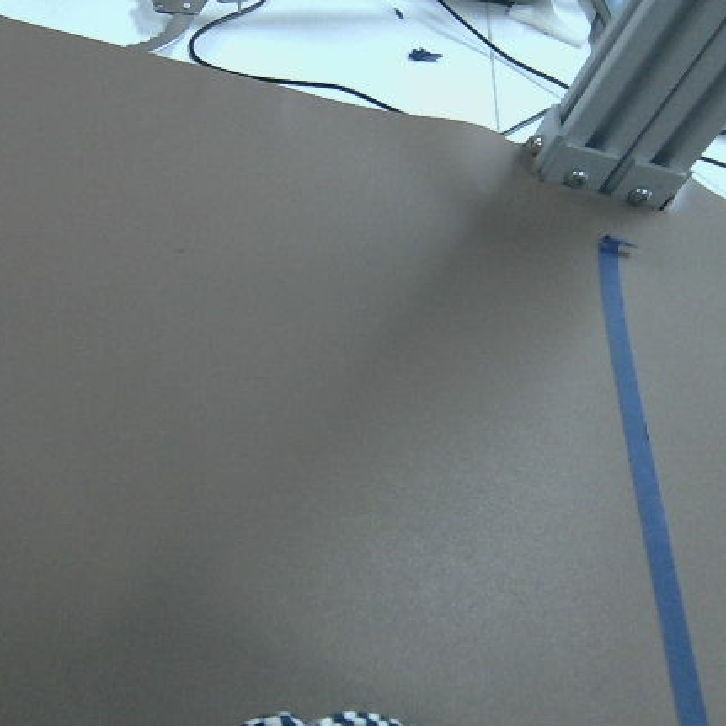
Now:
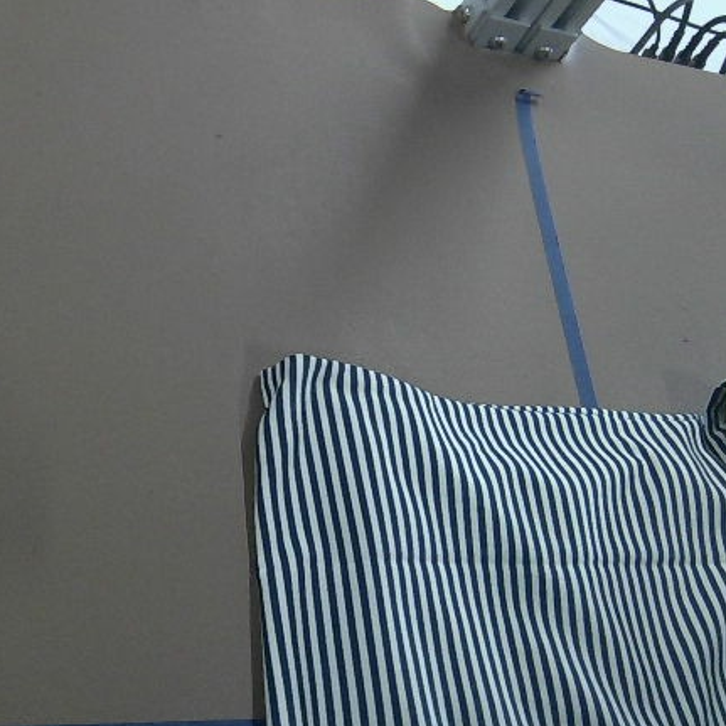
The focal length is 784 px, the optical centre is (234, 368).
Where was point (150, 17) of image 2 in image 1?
[134, 122]
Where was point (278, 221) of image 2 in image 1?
[238, 366]
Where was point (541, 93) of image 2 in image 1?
[634, 243]
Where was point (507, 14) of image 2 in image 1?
[589, 142]
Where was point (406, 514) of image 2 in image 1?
out of view
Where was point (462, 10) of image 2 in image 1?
[532, 141]
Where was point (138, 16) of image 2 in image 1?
[121, 119]
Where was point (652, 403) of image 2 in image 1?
out of view
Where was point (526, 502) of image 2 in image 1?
out of view
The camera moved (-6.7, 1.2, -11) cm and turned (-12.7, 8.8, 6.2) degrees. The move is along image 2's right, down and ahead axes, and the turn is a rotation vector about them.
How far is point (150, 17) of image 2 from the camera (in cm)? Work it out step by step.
Same point in image 1: (134, 122)
Lens distortion: small
With the camera's turn undone = (134, 122) rotated by (12.7, -8.8, -6.2) degrees = (-50, -79)
Disparity in x = -50 - 150 = -200 px
Pixels from centre = -50 - 234 = -284 px
Depth = (focal length × move right - pixels from centre × move ahead) / disparity = (784 × (-6.7) - (-284) × (-11)) / (-200) = (-5252.8 - 3124) / (-200) = -8376.8 / (-200) = 41.9 cm
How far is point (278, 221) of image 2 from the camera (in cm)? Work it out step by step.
Same point in image 1: (238, 366)
Lens distortion: small
With the camera's turn undone = (238, 366) rotated by (12.7, -8.8, -6.2) degrees = (105, 194)
Disparity in x = 105 - 278 = -173 px
Pixels from centre = 105 - 234 = -129 px
Depth = (focal length × move right - pixels from centre × move ahead) / disparity = (784 × (-6.7) - (-129) × (-11)) / (-173) = (-5252.8 - 1419) / (-173) = -6671.8 / (-173) = 38.6 cm
